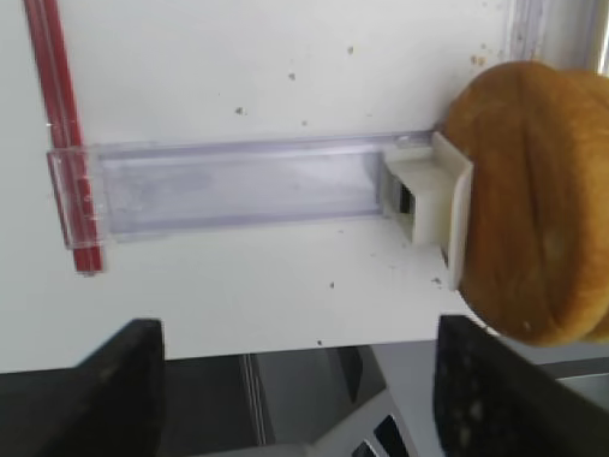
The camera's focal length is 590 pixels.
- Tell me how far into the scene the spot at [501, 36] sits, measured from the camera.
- The camera is 21.5 centimeters from the spot at [501, 36].
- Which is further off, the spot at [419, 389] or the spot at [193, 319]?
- I'd go with the spot at [419, 389].
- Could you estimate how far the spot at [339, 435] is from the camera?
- The camera is 33.6 centimeters from the spot at [339, 435].
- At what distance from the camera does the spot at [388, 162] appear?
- Roughly 22.1 centimeters from the viewpoint.
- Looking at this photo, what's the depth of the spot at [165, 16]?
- I'd estimate 19.9 centimeters.
